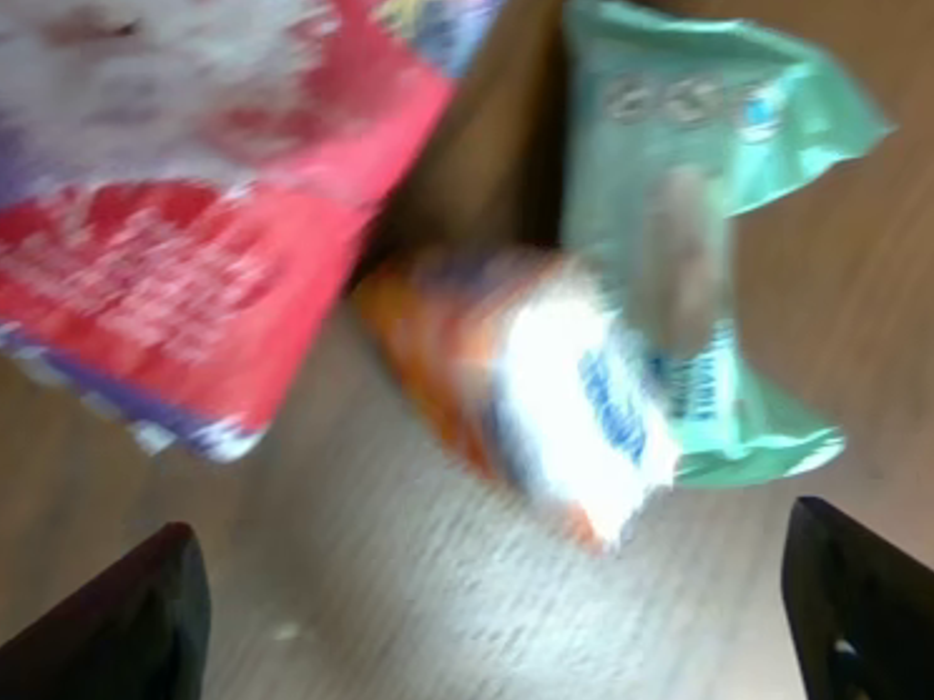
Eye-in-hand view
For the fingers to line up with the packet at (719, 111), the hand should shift 5.1 cm right.
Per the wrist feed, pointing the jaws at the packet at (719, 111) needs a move up.
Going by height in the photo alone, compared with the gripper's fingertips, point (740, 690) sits lower.
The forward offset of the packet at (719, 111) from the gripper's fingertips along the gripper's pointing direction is 10.1 cm.
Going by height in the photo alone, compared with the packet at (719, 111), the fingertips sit lower.
